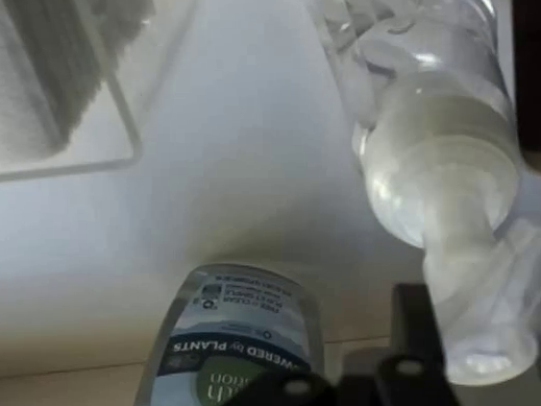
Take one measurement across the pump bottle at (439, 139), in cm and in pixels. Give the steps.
Actual size: about 4.5 cm
Endpoints: (360, 168), (514, 112)
Size in the image = sqrt((514 - 360)^2 + (168 - 112)^2) = 164 px
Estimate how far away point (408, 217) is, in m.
0.20
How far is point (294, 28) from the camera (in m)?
0.33
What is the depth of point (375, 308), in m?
0.43
